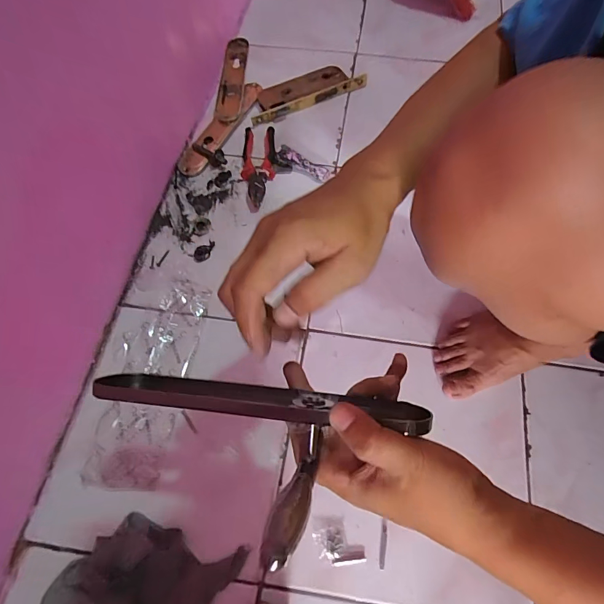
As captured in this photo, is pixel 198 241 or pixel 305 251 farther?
pixel 198 241

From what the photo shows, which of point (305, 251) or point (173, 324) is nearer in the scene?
point (305, 251)

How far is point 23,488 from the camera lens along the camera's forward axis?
0.594 meters

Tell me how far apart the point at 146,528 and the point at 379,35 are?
0.938 m

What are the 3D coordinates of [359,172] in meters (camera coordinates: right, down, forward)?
(0.040, -0.091, 0.267)

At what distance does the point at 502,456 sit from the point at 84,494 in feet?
1.667

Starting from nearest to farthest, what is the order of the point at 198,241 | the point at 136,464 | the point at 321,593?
the point at 321,593 → the point at 136,464 → the point at 198,241

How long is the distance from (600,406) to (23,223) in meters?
0.908

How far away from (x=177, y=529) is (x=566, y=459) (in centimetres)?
48.2

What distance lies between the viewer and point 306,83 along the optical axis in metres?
0.720

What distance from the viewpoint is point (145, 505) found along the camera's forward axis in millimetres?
488

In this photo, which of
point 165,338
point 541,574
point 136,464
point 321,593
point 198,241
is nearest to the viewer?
point 541,574

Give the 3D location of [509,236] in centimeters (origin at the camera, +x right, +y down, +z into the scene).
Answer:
(10.1, -3.2, 18.3)

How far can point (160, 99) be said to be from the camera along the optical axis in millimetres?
676

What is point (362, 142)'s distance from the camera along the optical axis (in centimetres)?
70.0

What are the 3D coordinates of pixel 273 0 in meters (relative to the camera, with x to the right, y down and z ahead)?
(-0.063, -0.693, 0.874)

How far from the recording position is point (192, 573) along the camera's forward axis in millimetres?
449

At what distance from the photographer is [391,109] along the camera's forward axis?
73.3 cm

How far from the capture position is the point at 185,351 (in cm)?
55.3

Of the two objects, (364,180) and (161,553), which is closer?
(364,180)

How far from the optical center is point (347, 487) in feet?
0.855

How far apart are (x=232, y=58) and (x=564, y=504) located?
0.947 meters

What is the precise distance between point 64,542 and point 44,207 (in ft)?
1.693
